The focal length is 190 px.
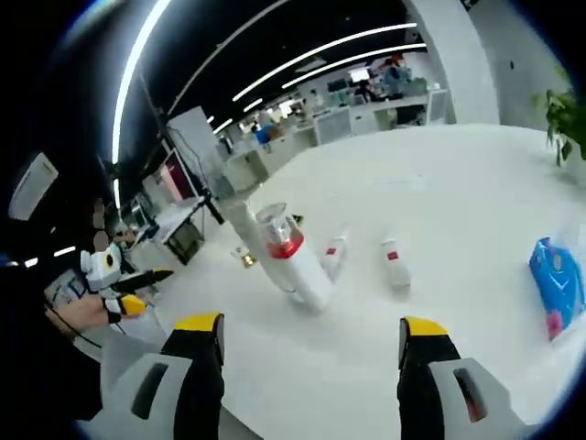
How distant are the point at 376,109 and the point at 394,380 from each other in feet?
8.074

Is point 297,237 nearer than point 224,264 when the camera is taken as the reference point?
Yes

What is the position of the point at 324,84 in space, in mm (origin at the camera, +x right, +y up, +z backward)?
(529, 3853, -4147)

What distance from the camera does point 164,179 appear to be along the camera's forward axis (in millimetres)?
817

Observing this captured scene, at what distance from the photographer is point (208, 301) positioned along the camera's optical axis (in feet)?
1.318

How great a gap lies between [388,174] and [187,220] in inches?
29.37

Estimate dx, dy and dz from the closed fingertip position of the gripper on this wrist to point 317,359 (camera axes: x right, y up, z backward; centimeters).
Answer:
(0.5, -11.7, -8.4)

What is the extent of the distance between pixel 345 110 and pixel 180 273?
189.4 cm

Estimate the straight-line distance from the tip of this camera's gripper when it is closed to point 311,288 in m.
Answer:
0.114

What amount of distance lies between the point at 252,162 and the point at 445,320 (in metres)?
4.101

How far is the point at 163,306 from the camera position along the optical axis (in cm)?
46.6

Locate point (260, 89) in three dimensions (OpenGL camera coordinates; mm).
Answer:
(-1251, 3910, -4330)

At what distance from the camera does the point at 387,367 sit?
16.7cm

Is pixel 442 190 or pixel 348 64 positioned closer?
pixel 442 190

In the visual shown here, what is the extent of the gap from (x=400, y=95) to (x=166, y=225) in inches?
125.68

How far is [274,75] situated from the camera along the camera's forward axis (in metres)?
4.121

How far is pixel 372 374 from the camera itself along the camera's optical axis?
167 mm

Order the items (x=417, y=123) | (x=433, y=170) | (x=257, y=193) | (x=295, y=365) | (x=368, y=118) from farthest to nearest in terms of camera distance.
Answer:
1. (x=417, y=123)
2. (x=368, y=118)
3. (x=257, y=193)
4. (x=433, y=170)
5. (x=295, y=365)

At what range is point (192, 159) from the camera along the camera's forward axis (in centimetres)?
369.9

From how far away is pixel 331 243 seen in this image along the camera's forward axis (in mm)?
341

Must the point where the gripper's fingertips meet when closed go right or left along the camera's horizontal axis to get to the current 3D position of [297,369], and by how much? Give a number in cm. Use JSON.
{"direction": "left", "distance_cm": 2.2}

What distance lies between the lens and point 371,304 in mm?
245

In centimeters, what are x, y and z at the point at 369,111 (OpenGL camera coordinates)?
(75.8, 137.1, -188.6)

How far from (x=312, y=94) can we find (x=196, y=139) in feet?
10.673

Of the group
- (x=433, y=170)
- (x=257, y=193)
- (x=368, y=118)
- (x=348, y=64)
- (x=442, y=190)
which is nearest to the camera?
(x=442, y=190)

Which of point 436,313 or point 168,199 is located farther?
point 168,199

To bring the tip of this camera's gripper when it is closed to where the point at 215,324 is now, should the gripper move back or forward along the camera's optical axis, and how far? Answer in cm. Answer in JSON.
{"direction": "back", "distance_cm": 4.2}
